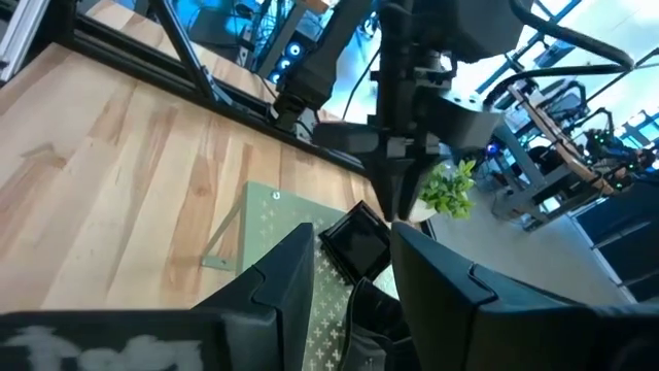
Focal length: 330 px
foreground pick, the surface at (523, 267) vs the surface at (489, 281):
surface at (489, 281)
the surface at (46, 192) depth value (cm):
35
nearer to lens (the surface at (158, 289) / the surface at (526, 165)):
surface at (158, 289)
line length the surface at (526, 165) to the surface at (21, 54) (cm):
373
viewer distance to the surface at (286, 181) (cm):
58
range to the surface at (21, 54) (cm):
42
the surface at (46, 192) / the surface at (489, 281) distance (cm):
44
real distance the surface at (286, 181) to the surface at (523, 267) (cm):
309
